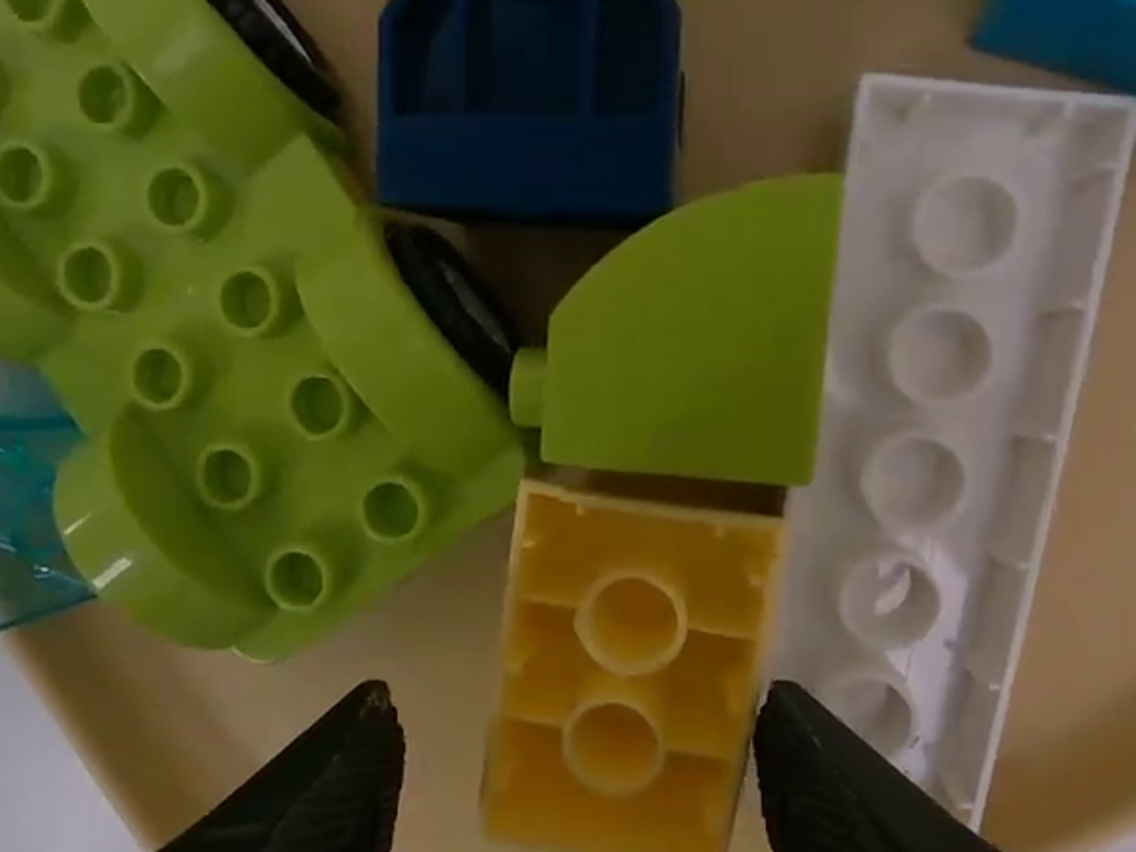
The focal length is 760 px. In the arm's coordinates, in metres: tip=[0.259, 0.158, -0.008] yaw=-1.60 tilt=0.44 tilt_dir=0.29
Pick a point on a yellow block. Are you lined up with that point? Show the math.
Yellow block: at (634, 685)
Where the gripper would land: (575, 724)
Offset right in the image ≈ 0.009 m
Offset up in the image ≈ 0.009 m
Image right, in the arm's axes = (cos(yaw), sin(yaw)) = (cos(-1.60), sin(-1.60)) = (-0.029, -1.000)
Image up, in the arm's axes = (-sin(yaw), cos(yaw)) = (1.000, -0.029)
Move = offset right · image right + offset up · image up = 0.009 · (-0.029, -1.000) + 0.009 · (1.000, -0.029) = (0.009, -0.009) m
New position = tip + move = (0.259, 0.158) + (0.009, -0.009) = (0.268, 0.149) m
Length of the move = √(0.009² + (-0.009)²) = 0.013 m
Lined up (within 0.02 m)? 0.013 < 0.02, so yes
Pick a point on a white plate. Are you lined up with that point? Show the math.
White plate: at (947, 443)
Where the gripper would land: (575, 724)
Offset right in the image ≈ 0.047 m
Offset up in the image ≈ 0.034 m
Image right, in the arm's axes = (cos(yaw), sin(yaw)) = (cos(-1.60), sin(-1.60)) = (-0.029, -1.000)
Image up, in the arm's axes = (-sin(yaw), cos(yaw)) = (1.000, -0.029)
Move = offset right · image right + offset up · image up = 0.047 · (-0.029, -1.000) + 0.034 · (1.000, -0.029) = (0.033, -0.048) m
New position = tip + move = (0.259, 0.158) + (0.033, -0.048) = (0.292, 0.110) m
Length of the move = √(0.033² + (-0.048)²) = 0.058 m
Lined up (within 0.02 m)? 0.058 ≥ 0.02, so no
